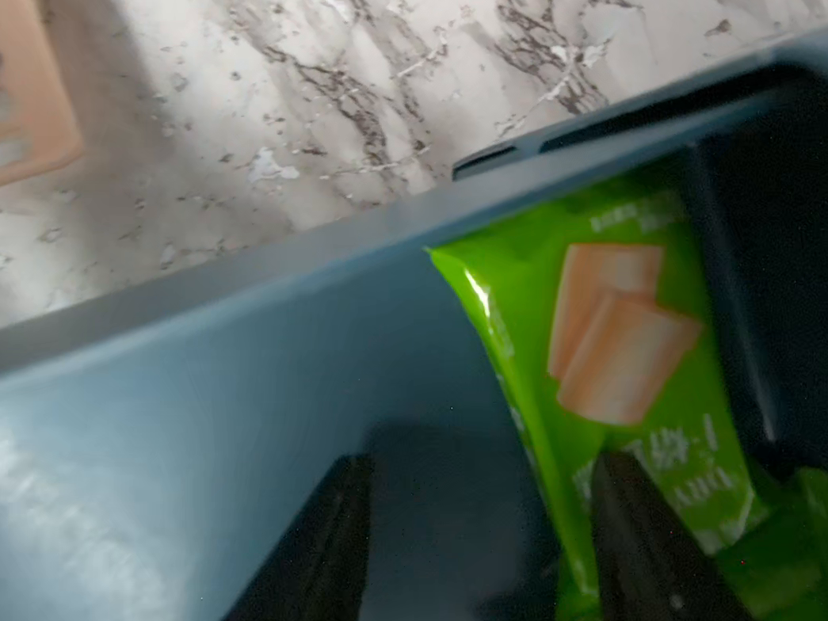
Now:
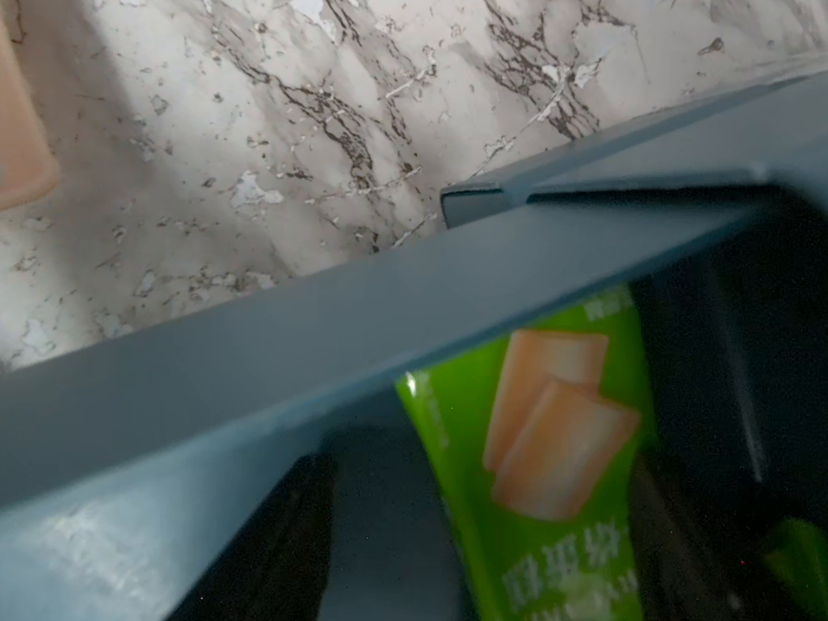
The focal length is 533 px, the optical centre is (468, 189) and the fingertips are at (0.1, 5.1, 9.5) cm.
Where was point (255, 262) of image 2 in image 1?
[272, 236]
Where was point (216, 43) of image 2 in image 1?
[234, 23]
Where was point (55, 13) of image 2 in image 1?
out of view
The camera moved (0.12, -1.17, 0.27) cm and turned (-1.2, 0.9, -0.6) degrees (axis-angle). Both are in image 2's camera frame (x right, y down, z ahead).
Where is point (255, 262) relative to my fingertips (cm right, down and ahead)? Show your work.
In image 1: (272, 236)
Lens distortion: small
Without the rotation = (272, 236) rotated by (1.2, -0.9, 0.6) degrees = (262, 223)
Shift in y = 223 − 262 = -39 px
Pixels from centre = 223 − 189 = 34 px
Depth = (focal length × move down − pixels from centre × move ahead) / shift = (533 × (-1.17) − 34 × 0.27) / (-39) = (-623.61 − 9.18) / (-39) = -632.79 / (-39) = 16.2 cm
Right of the camera = (x − centre x) × depth / focal length = (255 − 468) × 16.2 / 533 = -6.5 cm
Down from the camera = (y − centre y) × depth / focal length = (262 − 189) × 16.2 / 533 = 2.2 cm
Offset = (right, down, depth) − fingertips = (-6.5, 2.2, 16.2) − (0.1, 5.1, 9.5) = (-6.6, -2.9, 6.7) cm
Between the fingers? no
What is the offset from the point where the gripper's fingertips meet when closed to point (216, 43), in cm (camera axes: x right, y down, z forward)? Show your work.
In image 1: (234, 23)
Lens distortion: small
Without the rotation = (234, 23) rotated by (1.2, -0.9, 0.6) degrees = (224, 7)
Shift in y = 7 − 43 = -36 px
Pixels from centre = 7 − 189 = -182 px
Depth = (focal length × move down − pixels from centre × move ahead) / shift = (533 × (-1.17) − (-182) × 0.27) / (-36) = (-623.61 − (-49.14)) / (-36) = -574.47 / (-36) = 16.0 cm
Right of the camera ≈ -7.6 cm
Down from the camera ≈ -4.1 cm
Offset = (right, down, depth) − fingertips = (-7.6, -4.1, 16.0) − (0.1, 5.1, 9.5) = (-7.7, -9.2, 6.5) cm
Between the fingers? no
